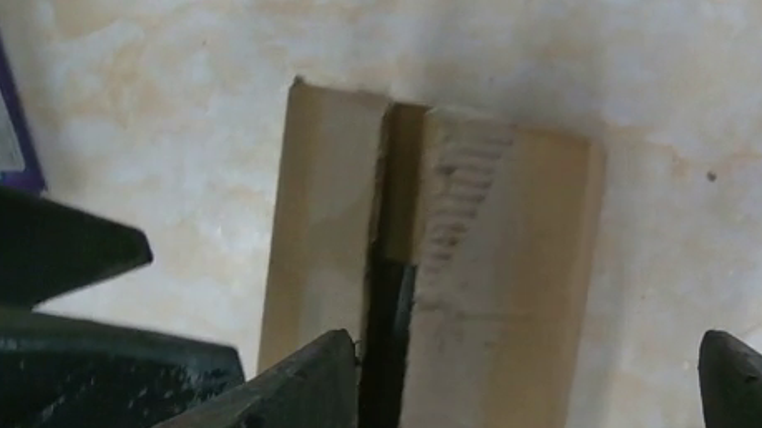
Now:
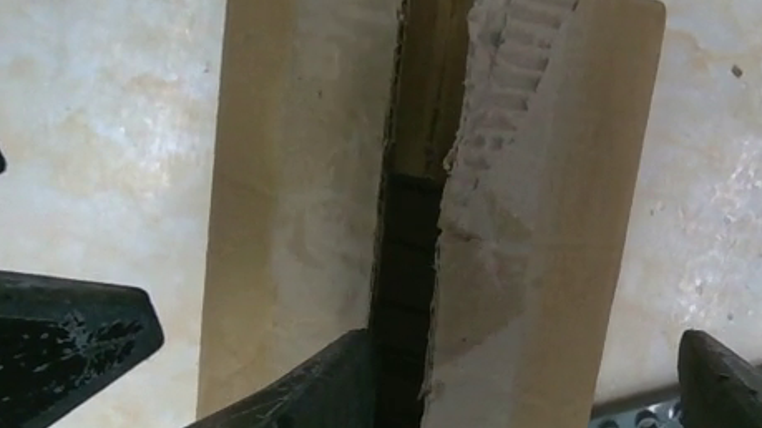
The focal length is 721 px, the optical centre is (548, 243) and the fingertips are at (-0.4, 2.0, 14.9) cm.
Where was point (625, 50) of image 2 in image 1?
[555, 173]
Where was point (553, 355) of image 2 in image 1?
[507, 401]
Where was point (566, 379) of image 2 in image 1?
[520, 421]
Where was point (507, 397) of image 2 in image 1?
out of view
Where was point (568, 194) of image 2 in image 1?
[516, 279]
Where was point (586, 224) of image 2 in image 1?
[534, 301]
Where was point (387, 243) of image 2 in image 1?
[373, 313]
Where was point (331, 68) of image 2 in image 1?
[338, 189]
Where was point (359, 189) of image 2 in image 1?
[351, 273]
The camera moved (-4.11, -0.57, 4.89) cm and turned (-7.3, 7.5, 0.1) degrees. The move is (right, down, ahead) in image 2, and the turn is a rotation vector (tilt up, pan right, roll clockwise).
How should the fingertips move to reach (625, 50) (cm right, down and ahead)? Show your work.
Match in image 1: (555, 173)
Lens distortion: small
Corrected for the turn = (555, 173) rotated by (7.3, -7.5, -0.1) degrees = (459, 78)
Parallax in x = 459 − 625 = -166 px
Pixels from centre = 459 − 548 = -89 px
Depth = (focal length × move right − pixels from centre × move ahead) / parallax = (721 × (-4.11) − (-89) × 4.89) / (-166) = (-2963.31 − (-435.21)) / (-166) = -2528.1 / (-166) = 15.2 cm
Right of the camera = (x − centre x) × depth / focal length = (625 − 548) × 15.2 / 721 = 1.6 cm
Down from the camera = (y − centre y) × depth / focal length = (50 − 243) × 15.2 / 721 = -4.1 cm
Offset = (right, down, depth) − fingertips = (1.6, -4.1, 15.2) − (-0.4, 2.0, 14.9) = (2.0, -6.1, 0.3) cm
Would closing now pinch that exact spot? no
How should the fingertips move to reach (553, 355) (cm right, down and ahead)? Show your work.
Match in image 1: (507, 401)
Lens distortion: small
Corrected for the turn = (507, 401) rotated by (7.3, -7.5, -0.1) degrees = (413, 309)
Parallax in x = 413 − 553 = -140 px
Pixels from centre = 413 − 548 = -135 px
Depth = (focal length × move right − pixels from centre × move ahead) / parallax = (721 × (-4.11) − (-135) × 4.89) / (-140) = (-2963.31 − (-660.15)) / (-140) = -2303.16 / (-140) = 16.5 cm
Right of the camera = (x − centre x) × depth / focal length = (553 − 548) × 16.5 / 721 = 0.1 cm
Down from the camera = (y − centre y) × depth / focal length = (355 − 243) × 16.5 / 721 = 2.6 cm
Offset = (right, down, depth) − fingertips = (0.1, 2.6, 16.5) − (-0.4, 2.0, 14.9) = (0.5, 0.6, 1.6) cm
Would closing now pinch that exact spot? maybe
